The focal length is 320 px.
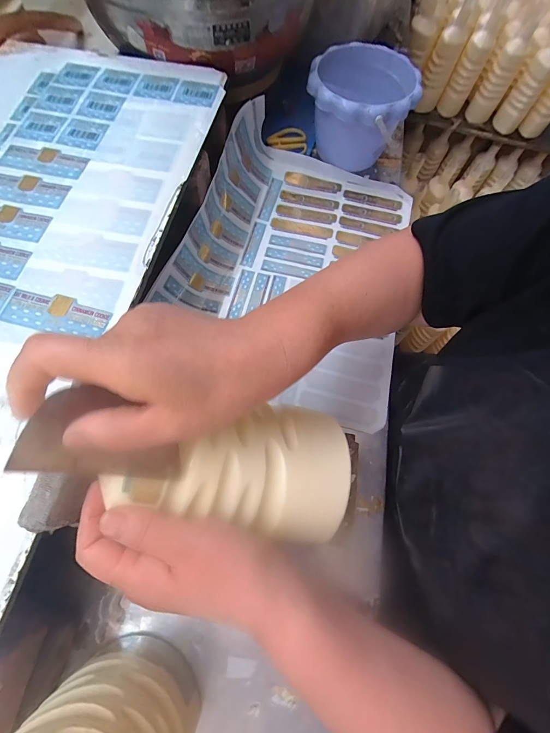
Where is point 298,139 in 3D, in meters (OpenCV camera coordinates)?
(0.038, -0.373, 0.534)

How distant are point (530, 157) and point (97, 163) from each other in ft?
4.470

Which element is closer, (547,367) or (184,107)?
(547,367)

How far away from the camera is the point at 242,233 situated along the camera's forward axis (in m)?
0.476

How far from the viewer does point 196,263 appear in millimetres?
431

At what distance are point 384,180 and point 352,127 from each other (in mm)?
116

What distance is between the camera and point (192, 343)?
0.557ft

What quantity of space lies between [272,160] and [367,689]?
0.615m

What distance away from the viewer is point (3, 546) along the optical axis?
22.5cm

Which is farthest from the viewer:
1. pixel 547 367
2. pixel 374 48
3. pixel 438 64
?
pixel 438 64

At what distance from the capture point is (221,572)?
0.624 ft

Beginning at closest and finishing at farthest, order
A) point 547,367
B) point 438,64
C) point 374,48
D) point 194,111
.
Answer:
1. point 547,367
2. point 194,111
3. point 374,48
4. point 438,64

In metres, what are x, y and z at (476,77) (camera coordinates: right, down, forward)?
(0.621, -0.892, 1.003)

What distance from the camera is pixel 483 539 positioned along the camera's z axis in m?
0.223

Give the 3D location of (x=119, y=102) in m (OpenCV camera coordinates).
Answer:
(-0.181, -0.306, 0.377)

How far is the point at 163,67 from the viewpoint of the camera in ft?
1.303

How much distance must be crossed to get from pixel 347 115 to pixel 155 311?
0.424 m

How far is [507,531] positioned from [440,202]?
3.554ft

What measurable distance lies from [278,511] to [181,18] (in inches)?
20.30

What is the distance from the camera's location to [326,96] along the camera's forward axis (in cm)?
42.6

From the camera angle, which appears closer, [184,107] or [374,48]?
[184,107]

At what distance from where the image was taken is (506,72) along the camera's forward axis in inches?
37.84

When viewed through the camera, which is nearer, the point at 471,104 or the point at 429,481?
the point at 429,481
